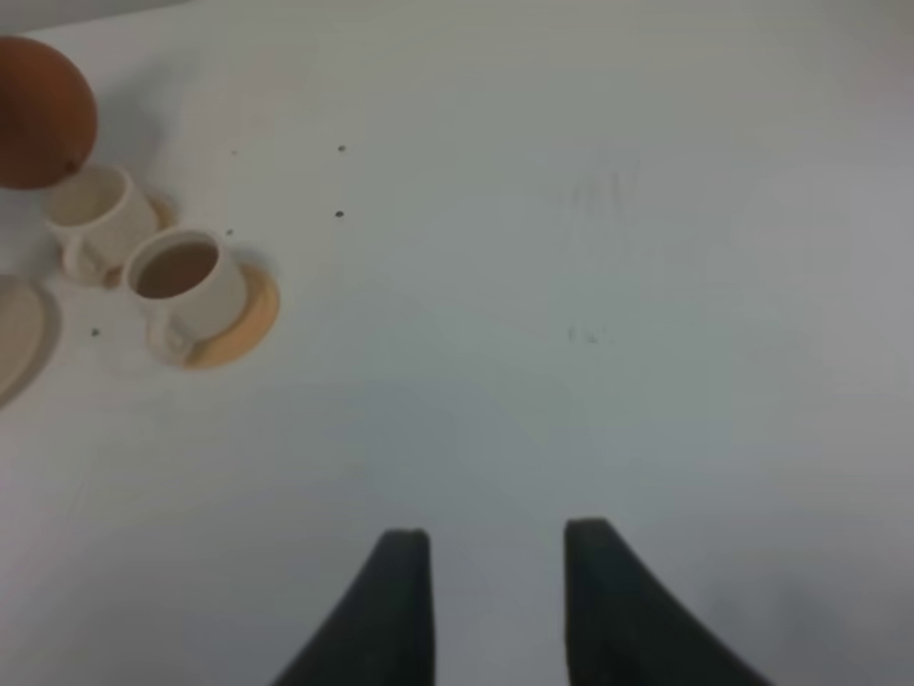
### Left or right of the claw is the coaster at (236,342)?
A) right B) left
B

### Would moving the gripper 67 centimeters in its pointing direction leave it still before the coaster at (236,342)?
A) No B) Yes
A

